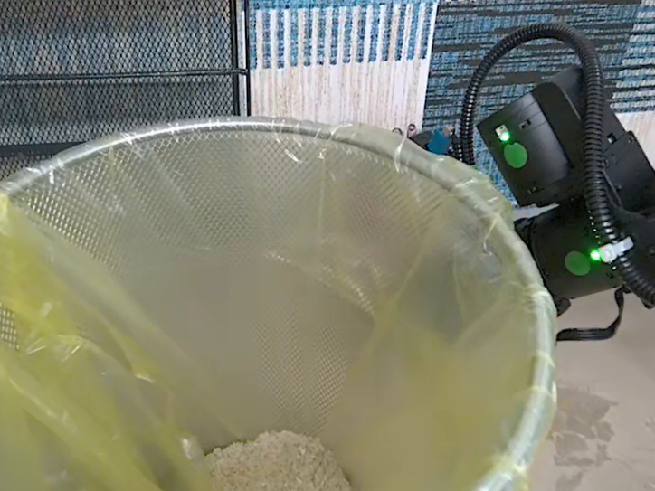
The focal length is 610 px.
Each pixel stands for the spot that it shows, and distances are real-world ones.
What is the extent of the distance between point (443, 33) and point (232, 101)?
0.25 metres

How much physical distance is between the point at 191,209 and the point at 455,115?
456 millimetres

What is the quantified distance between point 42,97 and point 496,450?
57.7 centimetres

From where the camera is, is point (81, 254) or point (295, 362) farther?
point (295, 362)

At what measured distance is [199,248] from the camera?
0.37 meters

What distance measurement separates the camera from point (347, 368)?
0.42 meters

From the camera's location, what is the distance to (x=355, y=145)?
345 millimetres

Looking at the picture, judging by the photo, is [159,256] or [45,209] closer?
[45,209]

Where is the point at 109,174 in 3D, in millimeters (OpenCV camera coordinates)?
(-116, -36, 319)

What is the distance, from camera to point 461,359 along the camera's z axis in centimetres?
30.1

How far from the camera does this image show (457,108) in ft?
2.39

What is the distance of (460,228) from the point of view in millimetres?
303

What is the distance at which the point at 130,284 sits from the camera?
34.7 centimetres

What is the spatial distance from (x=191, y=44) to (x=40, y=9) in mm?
141

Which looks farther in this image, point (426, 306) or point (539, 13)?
point (539, 13)

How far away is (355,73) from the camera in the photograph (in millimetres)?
686

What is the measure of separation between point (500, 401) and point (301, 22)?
49.3 cm

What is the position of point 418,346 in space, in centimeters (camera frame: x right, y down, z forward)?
(5.0, 5.2, 34.8)

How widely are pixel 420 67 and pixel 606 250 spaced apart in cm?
43.1

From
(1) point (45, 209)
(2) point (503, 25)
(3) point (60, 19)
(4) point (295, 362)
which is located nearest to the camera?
(1) point (45, 209)

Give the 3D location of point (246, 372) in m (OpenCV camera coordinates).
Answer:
(-0.059, 0.083, 0.437)

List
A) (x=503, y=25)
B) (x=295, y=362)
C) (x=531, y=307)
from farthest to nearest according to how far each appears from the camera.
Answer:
(x=503, y=25) > (x=295, y=362) > (x=531, y=307)

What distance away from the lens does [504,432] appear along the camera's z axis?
0.19 meters
